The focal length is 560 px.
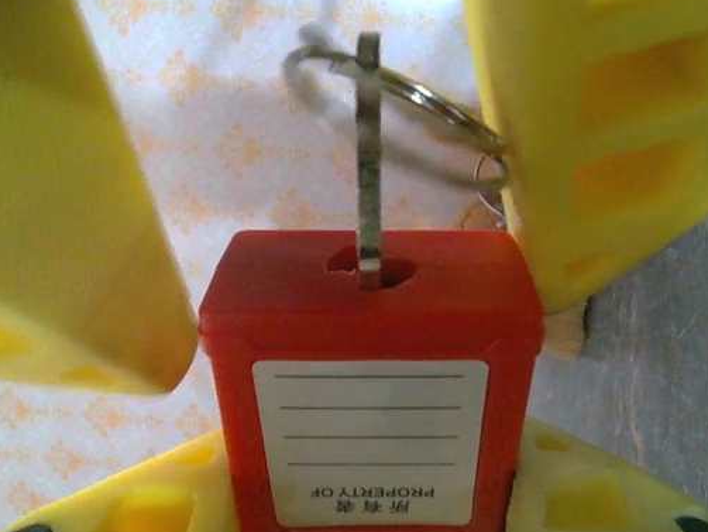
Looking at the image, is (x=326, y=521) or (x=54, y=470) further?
(x=54, y=470)

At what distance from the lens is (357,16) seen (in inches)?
21.87

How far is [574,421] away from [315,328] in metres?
0.481

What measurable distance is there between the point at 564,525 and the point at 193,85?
0.601 meters

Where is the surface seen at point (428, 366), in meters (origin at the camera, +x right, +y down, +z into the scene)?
(0.008, 0.011, 0.062)

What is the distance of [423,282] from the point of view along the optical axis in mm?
64

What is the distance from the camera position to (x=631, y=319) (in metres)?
0.380

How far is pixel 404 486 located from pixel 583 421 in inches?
17.29

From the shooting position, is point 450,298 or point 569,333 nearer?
point 450,298

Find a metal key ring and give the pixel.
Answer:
[413,93]

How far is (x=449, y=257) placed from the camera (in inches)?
2.68

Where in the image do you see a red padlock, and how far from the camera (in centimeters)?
(370, 390), 6.4 centimeters

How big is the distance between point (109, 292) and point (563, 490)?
6.2 cm

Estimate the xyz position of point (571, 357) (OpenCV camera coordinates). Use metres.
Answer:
(0.190, 0.080, 0.478)

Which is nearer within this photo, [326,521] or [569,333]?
[326,521]

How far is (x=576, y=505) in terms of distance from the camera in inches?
2.75

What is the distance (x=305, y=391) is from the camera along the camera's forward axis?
0.065m

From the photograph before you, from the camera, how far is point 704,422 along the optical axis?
28.7cm

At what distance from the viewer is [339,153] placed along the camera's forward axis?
0.601 metres
